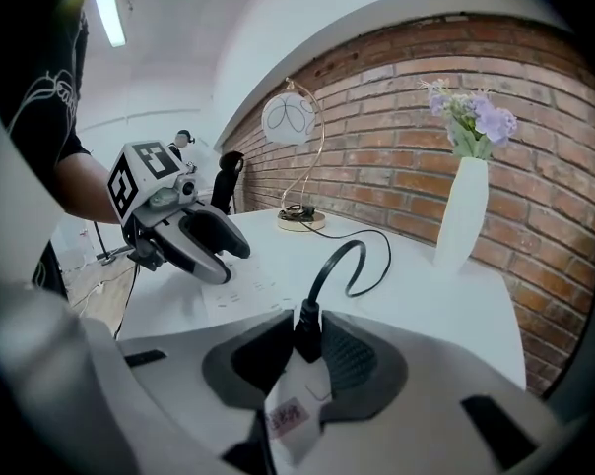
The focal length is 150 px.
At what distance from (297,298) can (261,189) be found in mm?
1073

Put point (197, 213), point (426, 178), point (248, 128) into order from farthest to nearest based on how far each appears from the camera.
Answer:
point (248, 128) → point (426, 178) → point (197, 213)

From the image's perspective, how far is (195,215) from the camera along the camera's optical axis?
0.183m

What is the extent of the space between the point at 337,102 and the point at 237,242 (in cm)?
60.9

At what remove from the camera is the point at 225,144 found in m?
1.873

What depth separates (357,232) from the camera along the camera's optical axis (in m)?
0.402

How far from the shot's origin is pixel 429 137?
0.254 meters

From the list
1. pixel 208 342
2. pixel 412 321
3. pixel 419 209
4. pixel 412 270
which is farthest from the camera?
pixel 419 209

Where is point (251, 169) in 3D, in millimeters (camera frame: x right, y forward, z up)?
(-401, 1208, 588)

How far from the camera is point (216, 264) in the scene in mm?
154

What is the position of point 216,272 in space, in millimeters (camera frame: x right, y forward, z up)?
(-88, 148, -38)

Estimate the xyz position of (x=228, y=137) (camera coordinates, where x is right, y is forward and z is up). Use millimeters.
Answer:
(-903, 1622, 1285)

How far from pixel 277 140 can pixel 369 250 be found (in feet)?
1.111

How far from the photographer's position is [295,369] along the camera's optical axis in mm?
97

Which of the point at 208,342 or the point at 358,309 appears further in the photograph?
the point at 358,309

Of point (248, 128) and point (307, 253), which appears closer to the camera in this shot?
point (307, 253)

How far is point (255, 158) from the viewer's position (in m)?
1.102

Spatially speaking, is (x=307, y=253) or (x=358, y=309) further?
(x=307, y=253)

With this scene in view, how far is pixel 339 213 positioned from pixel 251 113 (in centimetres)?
115.1

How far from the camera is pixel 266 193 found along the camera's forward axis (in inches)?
41.53

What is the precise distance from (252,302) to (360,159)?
0.503 m

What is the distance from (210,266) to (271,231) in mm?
267

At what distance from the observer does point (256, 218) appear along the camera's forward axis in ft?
1.759
